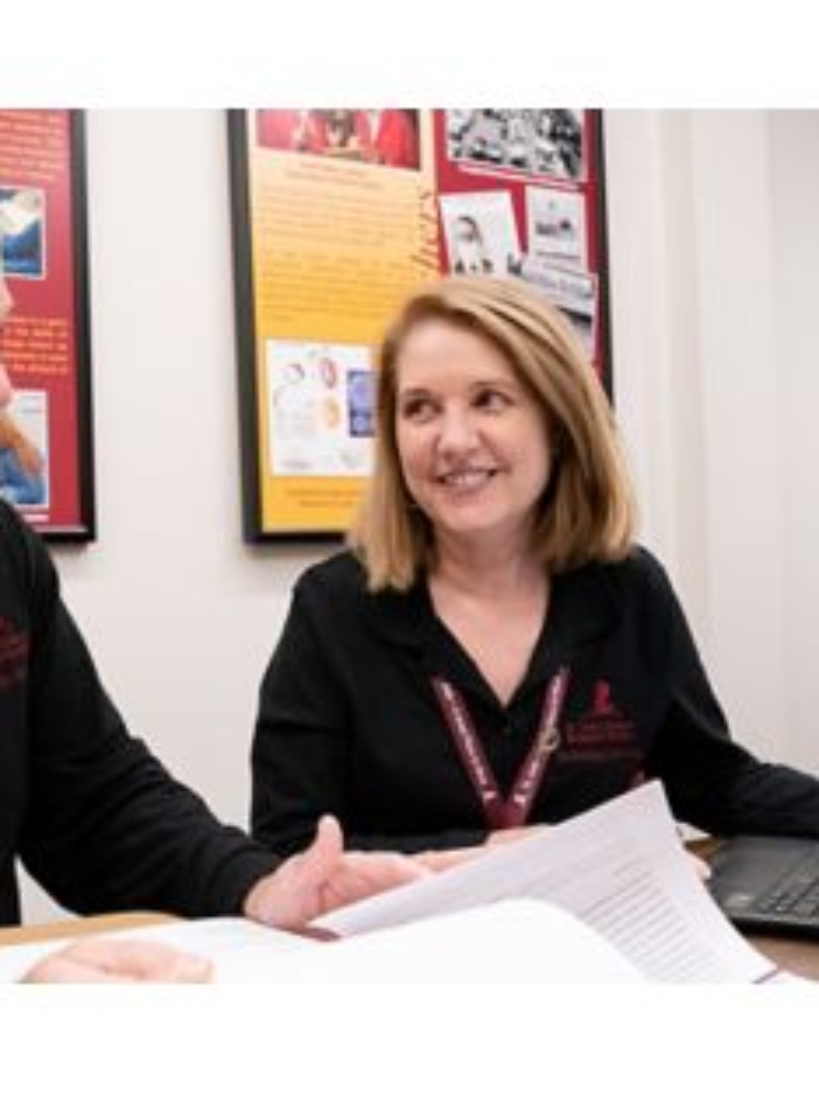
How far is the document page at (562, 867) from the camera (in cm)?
93.5
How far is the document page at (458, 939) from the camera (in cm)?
80.4
